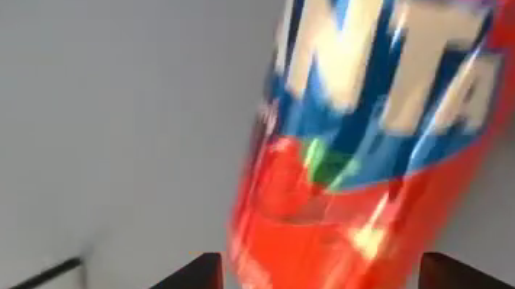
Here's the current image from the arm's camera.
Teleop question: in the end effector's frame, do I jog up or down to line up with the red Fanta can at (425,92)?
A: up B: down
A: up
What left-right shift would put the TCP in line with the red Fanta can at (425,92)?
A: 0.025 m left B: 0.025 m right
B: 0.025 m right
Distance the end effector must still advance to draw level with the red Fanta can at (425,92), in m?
0.014 m
